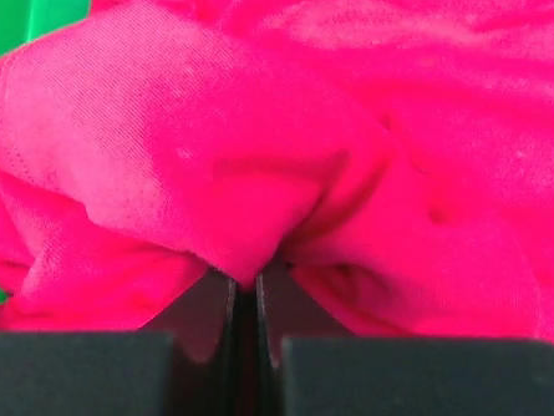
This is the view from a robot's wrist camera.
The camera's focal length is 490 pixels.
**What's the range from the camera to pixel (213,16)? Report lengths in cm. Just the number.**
14.0

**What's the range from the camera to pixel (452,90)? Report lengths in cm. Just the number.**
13.2

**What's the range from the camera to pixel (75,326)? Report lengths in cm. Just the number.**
12.3

